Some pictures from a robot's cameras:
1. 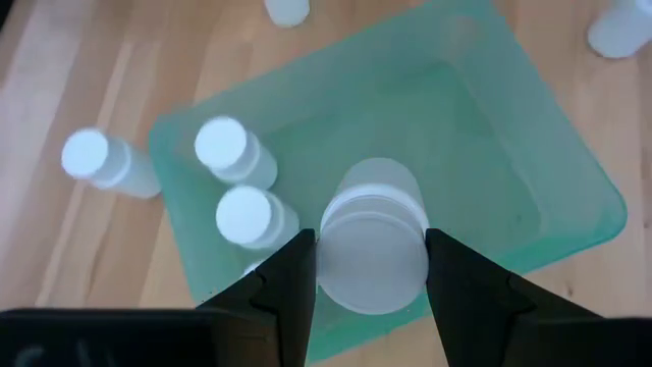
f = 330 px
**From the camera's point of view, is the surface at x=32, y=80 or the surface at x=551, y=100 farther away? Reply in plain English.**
The surface at x=32, y=80, it's more distant.

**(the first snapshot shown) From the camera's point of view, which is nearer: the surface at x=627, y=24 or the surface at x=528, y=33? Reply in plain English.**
The surface at x=627, y=24 sits closer.

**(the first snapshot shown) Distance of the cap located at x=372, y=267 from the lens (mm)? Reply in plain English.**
About 98 mm from the camera.

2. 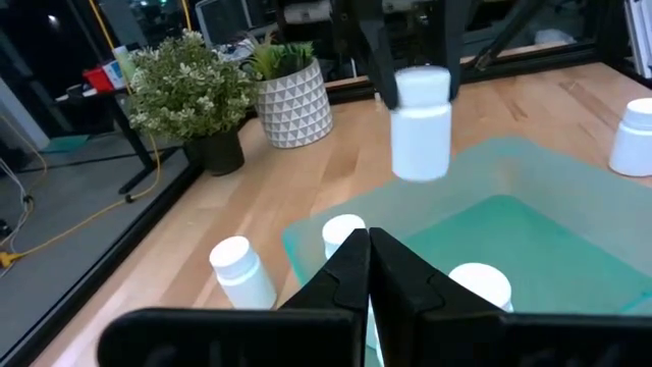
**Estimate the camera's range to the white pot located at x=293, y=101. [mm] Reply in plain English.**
Maybe 535 mm.

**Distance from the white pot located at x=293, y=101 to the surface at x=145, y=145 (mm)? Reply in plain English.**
I get 3130 mm.

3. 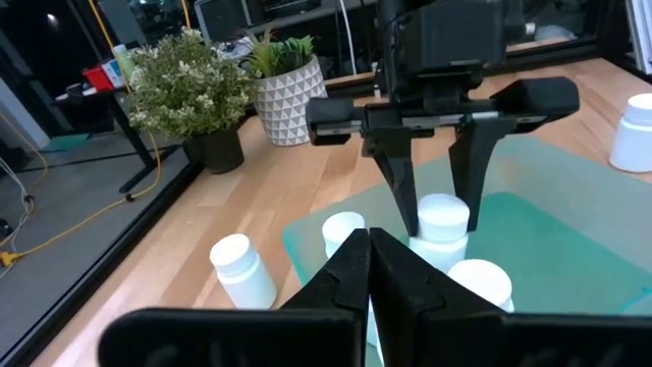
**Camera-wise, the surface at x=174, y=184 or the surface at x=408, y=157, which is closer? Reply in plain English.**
the surface at x=408, y=157

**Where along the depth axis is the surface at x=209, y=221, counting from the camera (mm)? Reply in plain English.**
Approximately 446 mm.

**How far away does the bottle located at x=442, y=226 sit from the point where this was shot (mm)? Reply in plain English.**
214 mm.

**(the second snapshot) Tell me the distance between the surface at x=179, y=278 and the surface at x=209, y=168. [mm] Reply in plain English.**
Somewhere around 233 mm.

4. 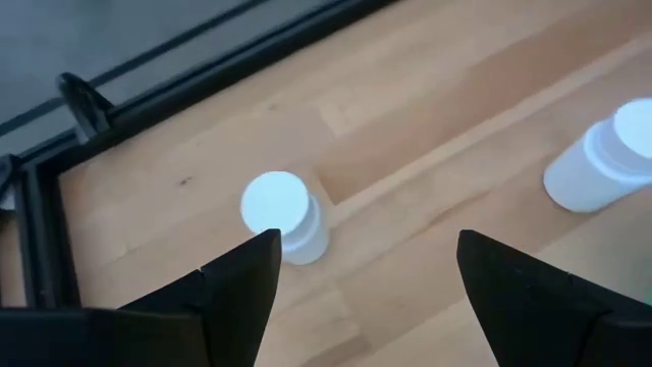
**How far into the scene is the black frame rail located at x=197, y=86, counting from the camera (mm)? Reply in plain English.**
Close to 277 mm.

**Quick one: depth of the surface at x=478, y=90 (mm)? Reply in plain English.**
It's roughly 262 mm from the lens.

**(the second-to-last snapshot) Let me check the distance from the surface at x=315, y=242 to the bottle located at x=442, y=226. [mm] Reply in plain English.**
Roughly 122 mm in a straight line.

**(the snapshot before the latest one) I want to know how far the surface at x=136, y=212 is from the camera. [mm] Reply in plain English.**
About 2289 mm from the camera.

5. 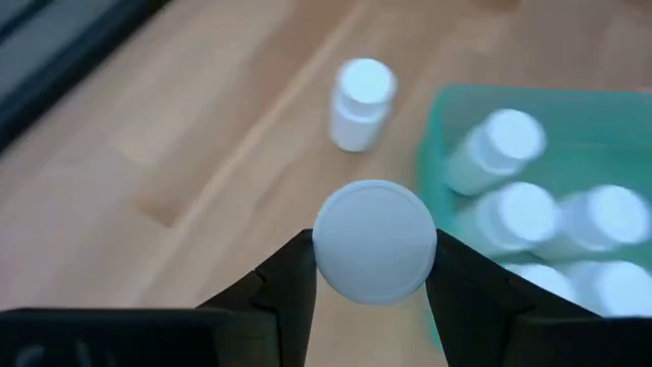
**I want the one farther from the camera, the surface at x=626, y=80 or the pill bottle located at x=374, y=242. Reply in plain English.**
The surface at x=626, y=80 is the farther one.

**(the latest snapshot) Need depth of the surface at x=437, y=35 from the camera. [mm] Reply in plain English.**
Looks like 322 mm.

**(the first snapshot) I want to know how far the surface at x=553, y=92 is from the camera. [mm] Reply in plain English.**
272 mm or so.

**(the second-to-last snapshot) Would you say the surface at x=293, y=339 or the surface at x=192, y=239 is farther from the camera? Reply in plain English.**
The surface at x=192, y=239 is farther.

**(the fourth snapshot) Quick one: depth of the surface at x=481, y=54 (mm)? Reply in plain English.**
The camera is 276 mm from the surface at x=481, y=54.

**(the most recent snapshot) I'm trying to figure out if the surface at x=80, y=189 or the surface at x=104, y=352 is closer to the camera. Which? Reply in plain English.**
Going with the surface at x=104, y=352.

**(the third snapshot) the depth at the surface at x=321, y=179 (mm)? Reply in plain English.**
Maybe 467 mm.

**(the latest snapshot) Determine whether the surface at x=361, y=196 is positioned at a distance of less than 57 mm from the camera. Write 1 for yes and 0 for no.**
0

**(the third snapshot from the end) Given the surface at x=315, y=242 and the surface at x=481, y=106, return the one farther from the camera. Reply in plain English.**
The surface at x=315, y=242.

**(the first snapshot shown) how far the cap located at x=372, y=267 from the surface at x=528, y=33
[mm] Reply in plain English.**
295 mm

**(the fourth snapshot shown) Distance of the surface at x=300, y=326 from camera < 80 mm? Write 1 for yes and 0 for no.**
0

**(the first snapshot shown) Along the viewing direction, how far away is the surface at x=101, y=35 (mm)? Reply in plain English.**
Maybe 333 mm.

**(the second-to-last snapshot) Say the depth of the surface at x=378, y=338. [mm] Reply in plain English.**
Maybe 196 mm.

